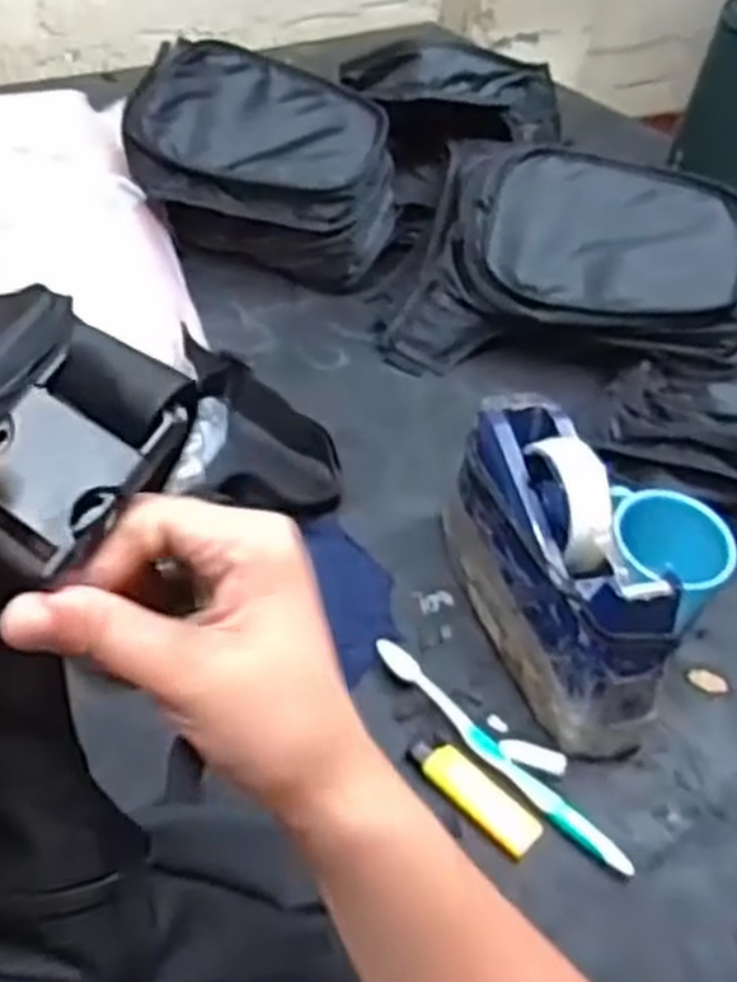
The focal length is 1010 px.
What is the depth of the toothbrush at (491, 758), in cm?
58.6
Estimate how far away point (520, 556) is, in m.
0.608
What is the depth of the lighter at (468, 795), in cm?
56.1
